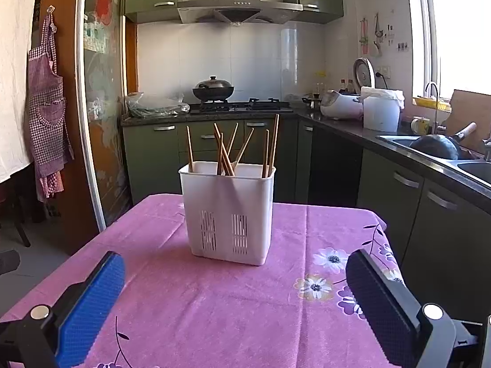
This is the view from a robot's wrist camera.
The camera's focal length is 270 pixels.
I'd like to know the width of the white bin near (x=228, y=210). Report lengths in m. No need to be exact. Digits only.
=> 0.14
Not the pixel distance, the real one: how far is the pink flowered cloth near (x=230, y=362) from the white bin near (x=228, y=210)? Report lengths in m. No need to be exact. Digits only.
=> 0.22
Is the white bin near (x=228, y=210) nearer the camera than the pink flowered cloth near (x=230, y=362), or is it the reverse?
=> pink flowered cloth
